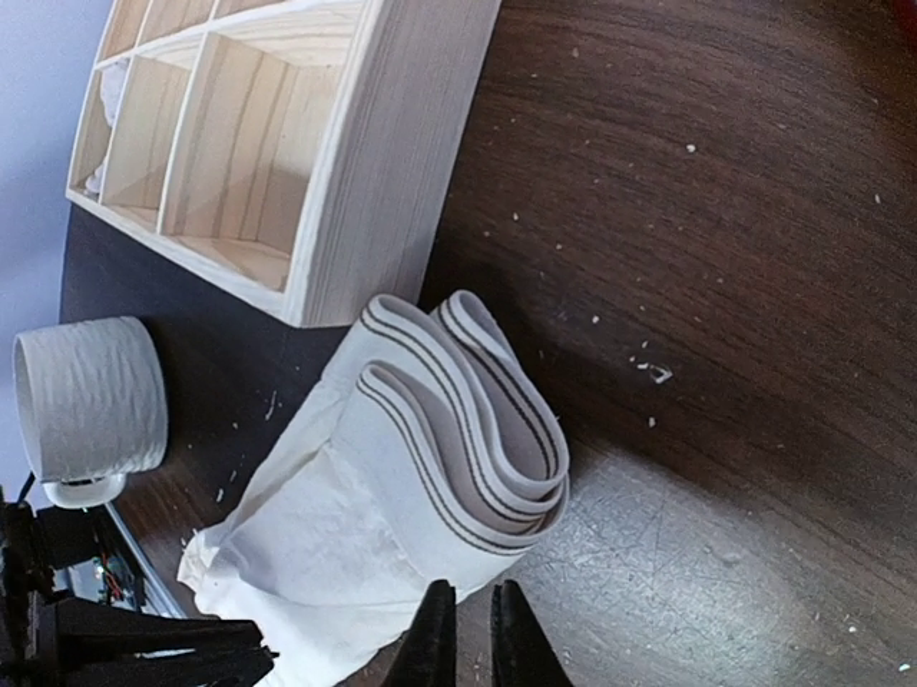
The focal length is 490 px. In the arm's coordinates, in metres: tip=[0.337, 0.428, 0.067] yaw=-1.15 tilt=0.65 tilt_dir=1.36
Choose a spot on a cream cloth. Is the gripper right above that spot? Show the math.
Cream cloth: at (416, 473)
Where the gripper would land: (518, 560)
Offset right in the image ≈ -0.028 m
Offset up in the image ≈ 0.019 m
Image right, in the arm's axes = (cos(yaw), sin(yaw)) = (cos(-1.15), sin(-1.15)) = (0.408, -0.913)
Image up, in the arm's axes = (-sin(yaw), cos(yaw)) = (0.913, 0.408)
Move = offset right · image right + offset up · image up = -0.028 · (0.408, -0.913) + 0.019 · (0.913, 0.408) = (0.006, 0.033) m
Goal = tip + move = (0.337, 0.428) + (0.006, 0.033) = (0.343, 0.461) m
Length of the move = √(0.006² + 0.033²) = 0.034 m
Lined up (within 0.02 m)? 0.034 ≥ 0.02, so no
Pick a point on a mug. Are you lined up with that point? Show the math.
Mug: at (90, 387)
Where the gripper would land: (518, 560)
Offset right in the image ≈ -0.236 m
Offset up in the image ≈ 0.029 m
Image right, in the arm's axes = (cos(yaw), sin(yaw)) = (cos(-1.15), sin(-1.15)) = (0.408, -0.913)
Image up, in the arm's axes = (-sin(yaw), cos(yaw)) = (0.913, 0.408)
Move = offset right · image right + offset up · image up = -0.236 · (0.408, -0.913) + 0.029 · (0.913, 0.408) = (-0.070, 0.227) m
Goal = tip + move = (0.337, 0.428) + (-0.070, 0.227) = (0.267, 0.655) m
Length of the move = √((-0.070)² + 0.227²) = 0.238 m
Lined up (within 0.02 m)? 0.238 ≥ 0.02, so no
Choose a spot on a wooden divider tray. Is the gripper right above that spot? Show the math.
Wooden divider tray: at (278, 150)
Where the gripper would land: (518, 560)
Offset right in the image ≈ -0.115 m
Offset up in the image ≈ 0.132 m
Image right, in the arm's axes = (cos(yaw), sin(yaw)) = (cos(-1.15), sin(-1.15)) = (0.408, -0.913)
Image up, in the arm's axes = (-sin(yaw), cos(yaw)) = (0.913, 0.408)
Move = offset right · image right + offset up · image up = -0.115 · (0.408, -0.913) + 0.132 · (0.913, 0.408) = (0.074, 0.159) m
Goal = tip + move = (0.337, 0.428) + (0.074, 0.159) = (0.411, 0.587) m
Length of the move = √(0.074² + 0.159²) = 0.175 m
Lined up (within 0.02 m)? 0.175 ≥ 0.02, so no
